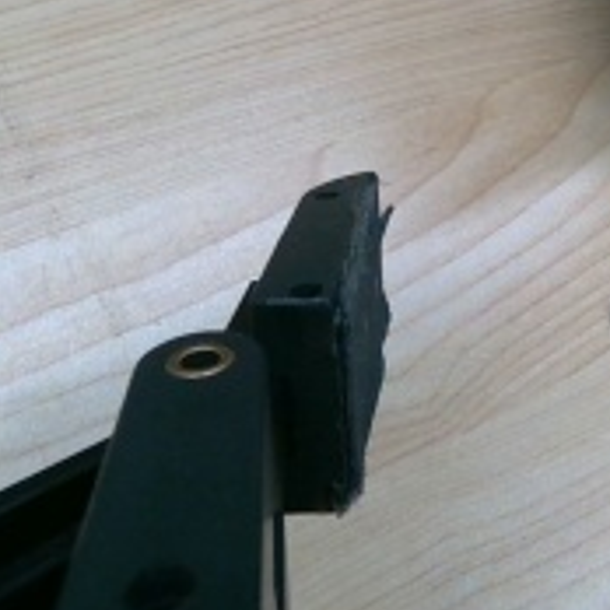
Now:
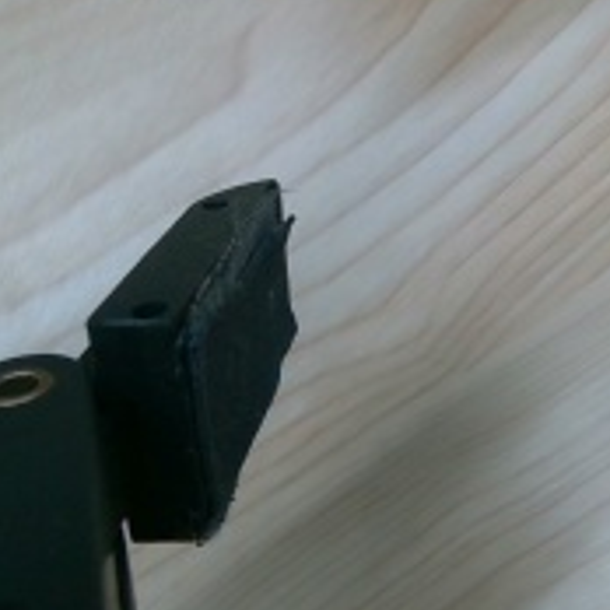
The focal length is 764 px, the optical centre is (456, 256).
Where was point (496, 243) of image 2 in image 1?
[498, 336]
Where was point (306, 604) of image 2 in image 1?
[319, 601]
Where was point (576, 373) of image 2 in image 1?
[551, 445]
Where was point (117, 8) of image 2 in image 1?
[226, 120]
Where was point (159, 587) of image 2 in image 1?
hidden
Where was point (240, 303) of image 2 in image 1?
on the gripper
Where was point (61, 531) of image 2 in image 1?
on the gripper
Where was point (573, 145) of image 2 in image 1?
[565, 268]
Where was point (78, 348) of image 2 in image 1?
hidden
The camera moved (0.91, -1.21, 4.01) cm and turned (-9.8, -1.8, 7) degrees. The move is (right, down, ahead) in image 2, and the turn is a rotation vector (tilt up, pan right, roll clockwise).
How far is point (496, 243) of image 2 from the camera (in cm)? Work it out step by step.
In image 1: (498, 336)
Lens distortion: small
With the camera's turn undone = (498, 336) rotated by (9.8, 1.8, -7) degrees = (523, 198)
Parallax in y = 198 − 243 = -45 px
Pixels from centre = 198 − 256 = -58 px
Depth = (focal length × move down − pixels from centre × move ahead) ÷ parallax = (764 × (-1.21) − (-58) × 4.01) ÷ (-45) = (-924.44 − (-232.58)) ÷ (-45) = -691.86 ÷ (-45) = 15.4 cm
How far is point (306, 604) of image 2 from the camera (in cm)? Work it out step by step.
In image 1: (319, 601)
Lens distortion: small
With the camera's turn undone = (319, 601) rotated by (9.8, 1.8, -7) degrees = (384, 464)
Parallax in y = 464 − 604 = -140 px
Pixels from centre = 464 − 256 = 208 px
Depth = (focal length × move down − pixels from centre × move ahead) ÷ parallax = (764 × (-1.21) − 208 × 4.01) ÷ (-140) = (-924.44 − 834.08) ÷ (-140) = -1758.52 ÷ (-140) = 12.6 cm
